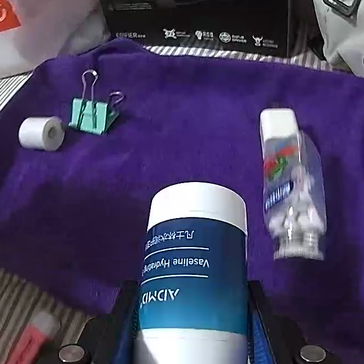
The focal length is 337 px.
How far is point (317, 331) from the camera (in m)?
0.165
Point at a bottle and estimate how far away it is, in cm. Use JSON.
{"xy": [292, 183], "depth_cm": 18.3}
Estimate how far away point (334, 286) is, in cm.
18.0
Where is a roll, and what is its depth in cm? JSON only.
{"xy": [41, 132], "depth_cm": 25.9}
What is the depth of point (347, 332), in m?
0.144
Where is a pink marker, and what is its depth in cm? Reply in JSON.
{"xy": [32, 338], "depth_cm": 18.2}
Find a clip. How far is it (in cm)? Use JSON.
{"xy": [92, 114], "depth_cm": 27.3}
